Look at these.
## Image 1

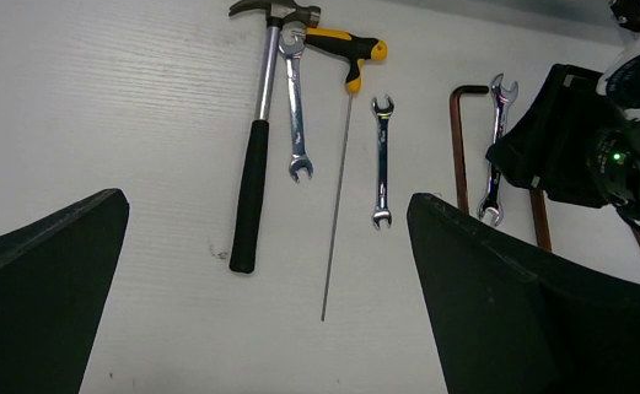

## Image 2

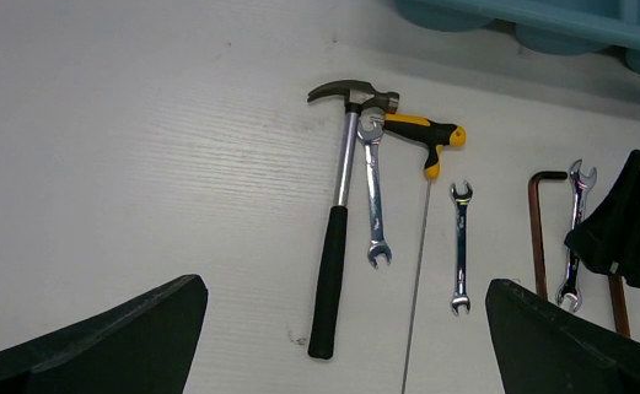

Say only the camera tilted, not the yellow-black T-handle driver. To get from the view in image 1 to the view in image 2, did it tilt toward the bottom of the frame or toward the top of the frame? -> toward the top of the frame
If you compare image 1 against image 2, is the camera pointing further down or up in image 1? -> down
